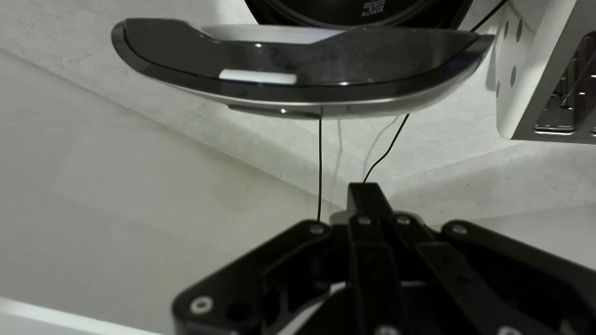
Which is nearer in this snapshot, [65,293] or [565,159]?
[65,293]

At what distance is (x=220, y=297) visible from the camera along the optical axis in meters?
0.088

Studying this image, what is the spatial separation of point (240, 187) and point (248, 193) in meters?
0.021

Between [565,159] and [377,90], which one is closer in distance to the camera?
[377,90]

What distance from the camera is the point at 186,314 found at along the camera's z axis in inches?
3.21

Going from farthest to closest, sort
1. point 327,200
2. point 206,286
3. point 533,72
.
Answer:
point 327,200
point 533,72
point 206,286

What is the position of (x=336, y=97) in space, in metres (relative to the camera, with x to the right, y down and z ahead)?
(0.018, -0.035, 0.169)

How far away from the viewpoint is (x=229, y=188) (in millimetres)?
758

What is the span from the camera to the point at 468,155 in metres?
0.805

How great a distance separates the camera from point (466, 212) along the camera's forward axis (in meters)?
0.779

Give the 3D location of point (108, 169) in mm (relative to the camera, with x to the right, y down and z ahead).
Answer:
(-354, 1, 632)

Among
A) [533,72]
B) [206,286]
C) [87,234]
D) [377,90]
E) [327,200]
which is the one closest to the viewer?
[206,286]

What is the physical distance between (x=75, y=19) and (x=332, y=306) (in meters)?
0.798

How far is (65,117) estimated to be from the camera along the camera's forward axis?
630 millimetres

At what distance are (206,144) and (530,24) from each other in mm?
632

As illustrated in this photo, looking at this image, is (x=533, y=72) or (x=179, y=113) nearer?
(x=533, y=72)

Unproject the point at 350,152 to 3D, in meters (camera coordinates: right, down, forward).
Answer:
(0.135, -0.045, 0.926)

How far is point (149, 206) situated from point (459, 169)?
697mm

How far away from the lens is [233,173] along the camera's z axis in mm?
784

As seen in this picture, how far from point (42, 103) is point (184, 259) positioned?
38.2 centimetres

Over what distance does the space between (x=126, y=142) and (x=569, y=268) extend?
2.346 feet

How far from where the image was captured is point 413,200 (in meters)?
0.904

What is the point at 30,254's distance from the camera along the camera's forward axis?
1.647 ft
